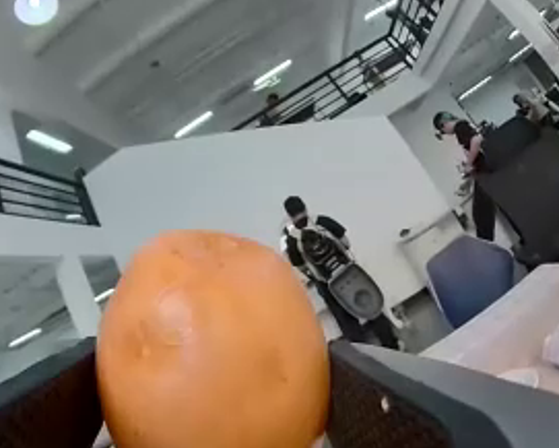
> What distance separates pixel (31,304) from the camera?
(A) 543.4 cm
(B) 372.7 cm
(B)
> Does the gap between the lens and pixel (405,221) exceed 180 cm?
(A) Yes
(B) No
(A)
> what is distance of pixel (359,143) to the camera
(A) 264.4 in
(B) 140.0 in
(B)
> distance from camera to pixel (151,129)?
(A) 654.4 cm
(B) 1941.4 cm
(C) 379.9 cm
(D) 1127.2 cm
(A)
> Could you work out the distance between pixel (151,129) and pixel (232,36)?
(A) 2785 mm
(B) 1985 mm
(A)
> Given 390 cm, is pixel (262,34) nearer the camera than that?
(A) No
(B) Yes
(A)
